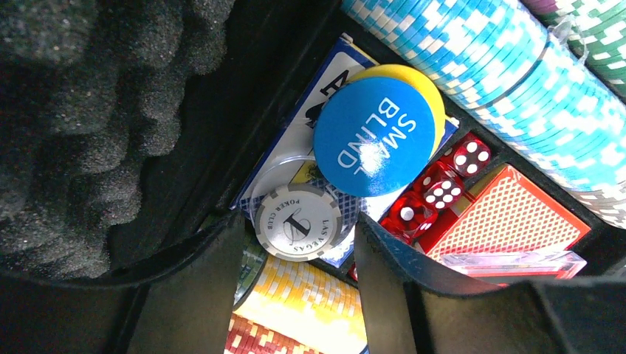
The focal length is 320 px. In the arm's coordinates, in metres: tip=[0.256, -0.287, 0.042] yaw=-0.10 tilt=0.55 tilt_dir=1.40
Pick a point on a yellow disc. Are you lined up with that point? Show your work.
Yellow disc: pixel (403, 73)
Going straight down, the gripper lands at: (299, 216)
Error right in the picture ≈ 0.041 m
Error up in the picture ≈ 0.064 m
Picture right, in the arm's axes = (cos(yaw), sin(yaw)) = (cos(-0.10), sin(-0.10)) = (0.995, -0.100)
Picture up, in the arm's axes = (-sin(yaw), cos(yaw)) = (0.100, 0.995)
Move = error right * picture right + error up * picture up = 0.041 * (0.995, -0.100) + 0.064 * (0.100, 0.995) = (0.047, 0.060) m
Goal = tip + move = (0.256, -0.287) + (0.047, 0.060) = (0.303, -0.227) m
Length of the move = sqrt(0.047^2 + 0.060^2) = 0.076 m
Lined up (within 0.02 m)? 0.076 >= 0.02, so no
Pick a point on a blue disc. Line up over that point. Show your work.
Blue disc: pixel (374, 127)
Going straight down, the gripper lands at: (299, 216)
Error right in the picture ≈ 0.030 m
Error up in the picture ≈ 0.044 m
Picture right, in the arm's axes = (cos(yaw), sin(yaw)) = (cos(-0.10), sin(-0.10)) = (0.995, -0.100)
Picture up, in the arm's axes = (-sin(yaw), cos(yaw)) = (0.100, 0.995)
Move = error right * picture right + error up * picture up = 0.030 * (0.995, -0.100) + 0.044 * (0.100, 0.995) = (0.034, 0.041) m
Goal = tip + move = (0.256, -0.287) + (0.034, 0.041) = (0.290, -0.246) m
Length of the move = sqrt(0.034^2 + 0.041^2) = 0.053 m
Already lined up (within 0.02 m)? 0.053 >= 0.02, so no
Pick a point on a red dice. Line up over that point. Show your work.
Red dice: pixel (466, 158)
Going straight down, the gripper lands at: (299, 216)
Error right in the picture ≈ 0.077 m
Error up in the picture ≈ 0.028 m
Picture right, in the arm's axes = (cos(yaw), sin(yaw)) = (cos(-0.10), sin(-0.10)) = (0.995, -0.100)
Picture up, in the arm's axes = (-sin(yaw), cos(yaw)) = (0.100, 0.995)
Move = error right * picture right + error up * picture up = 0.077 * (0.995, -0.100) + 0.028 * (0.100, 0.995) = (0.079, 0.020) m
Goal = tip + move = (0.256, -0.287) + (0.079, 0.020) = (0.335, -0.267) m
Length of the move = sqrt(0.079^2 + 0.020^2) = 0.081 m
Already lined up (within 0.02 m)? 0.081 >= 0.02, so no
